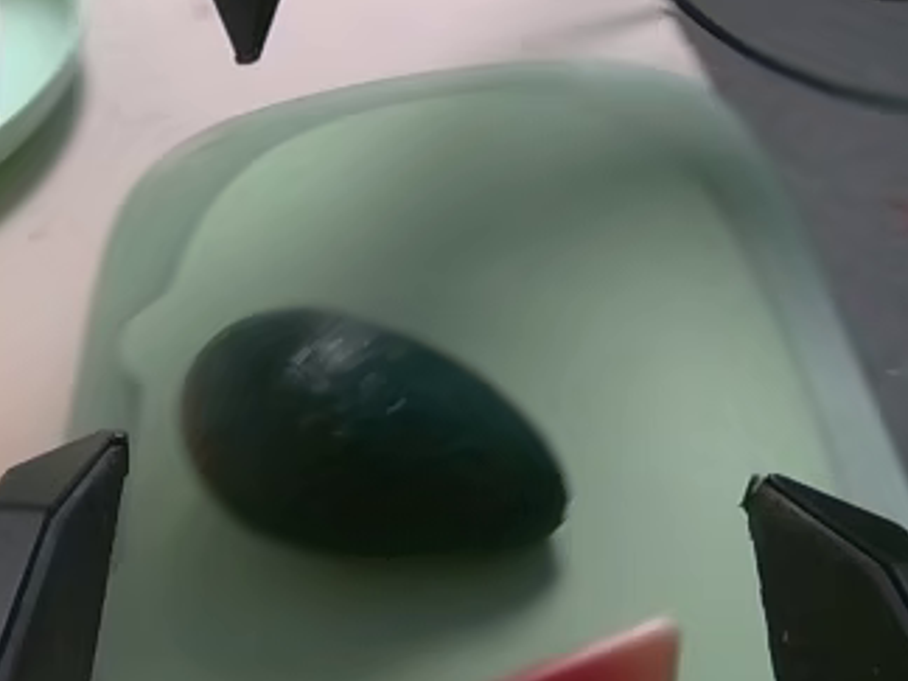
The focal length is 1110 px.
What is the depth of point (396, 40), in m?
0.415
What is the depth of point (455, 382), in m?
0.246
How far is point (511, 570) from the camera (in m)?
0.271
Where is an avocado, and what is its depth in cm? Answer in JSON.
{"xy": [332, 430], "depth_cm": 24.1}
